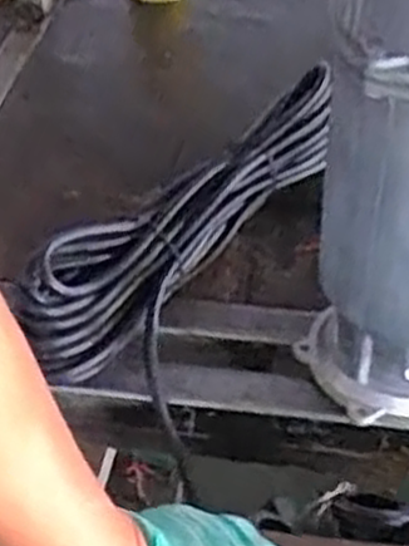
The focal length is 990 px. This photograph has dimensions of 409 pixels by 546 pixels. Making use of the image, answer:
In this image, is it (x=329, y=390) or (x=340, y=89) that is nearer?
(x=340, y=89)

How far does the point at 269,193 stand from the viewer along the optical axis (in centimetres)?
78.7

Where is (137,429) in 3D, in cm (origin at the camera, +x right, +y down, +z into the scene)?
(-4.5, 10.5, 65.8)

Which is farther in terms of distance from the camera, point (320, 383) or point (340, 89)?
point (320, 383)

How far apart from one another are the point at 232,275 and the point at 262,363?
105 mm

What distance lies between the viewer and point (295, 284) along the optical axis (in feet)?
2.387

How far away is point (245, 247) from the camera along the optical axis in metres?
0.779

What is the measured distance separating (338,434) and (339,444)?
0.42 inches

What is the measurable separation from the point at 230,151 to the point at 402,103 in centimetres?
31.1

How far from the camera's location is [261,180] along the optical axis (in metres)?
0.771

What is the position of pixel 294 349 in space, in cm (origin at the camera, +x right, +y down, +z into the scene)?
(6.0, 5.1, 66.1)

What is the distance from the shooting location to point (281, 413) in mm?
628

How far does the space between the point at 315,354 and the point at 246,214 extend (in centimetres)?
16.2

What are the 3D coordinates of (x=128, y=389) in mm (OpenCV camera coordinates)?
(-49, 76, 638)

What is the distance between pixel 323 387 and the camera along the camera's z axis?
0.637 metres

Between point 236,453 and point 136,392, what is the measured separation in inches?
3.31

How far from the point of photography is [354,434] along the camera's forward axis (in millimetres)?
627

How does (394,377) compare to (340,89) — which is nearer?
(340,89)

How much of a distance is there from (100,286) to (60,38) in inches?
22.19

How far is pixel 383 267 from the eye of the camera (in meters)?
0.561

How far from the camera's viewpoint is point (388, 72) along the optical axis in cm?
47.3
